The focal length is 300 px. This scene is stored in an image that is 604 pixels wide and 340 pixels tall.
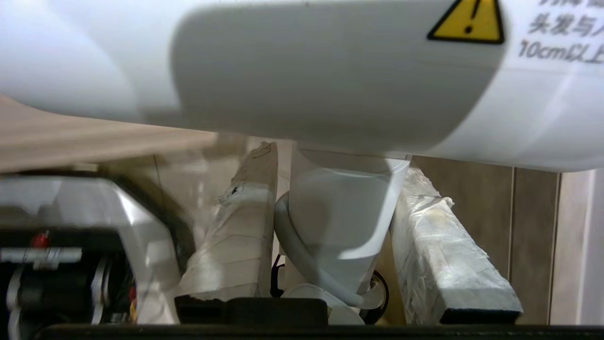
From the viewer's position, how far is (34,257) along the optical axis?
54.6cm

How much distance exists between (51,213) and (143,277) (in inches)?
7.80

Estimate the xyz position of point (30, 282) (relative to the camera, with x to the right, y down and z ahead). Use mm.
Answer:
(-511, 209, 564)

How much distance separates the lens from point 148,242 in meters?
0.584

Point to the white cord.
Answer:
(293, 254)

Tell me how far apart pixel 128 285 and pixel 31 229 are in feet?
0.668

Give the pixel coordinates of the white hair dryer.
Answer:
(330,71)

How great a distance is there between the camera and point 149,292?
0.609m

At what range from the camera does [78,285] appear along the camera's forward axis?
586 mm

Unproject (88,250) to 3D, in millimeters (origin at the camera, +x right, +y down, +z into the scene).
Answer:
(-405, 150, 569)

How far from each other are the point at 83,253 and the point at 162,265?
14.2 centimetres

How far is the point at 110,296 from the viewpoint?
62.3cm

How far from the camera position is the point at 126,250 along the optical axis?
57.2cm

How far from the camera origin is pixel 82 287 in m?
0.589

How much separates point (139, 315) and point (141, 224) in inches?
7.87

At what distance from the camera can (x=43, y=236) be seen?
53.8 centimetres
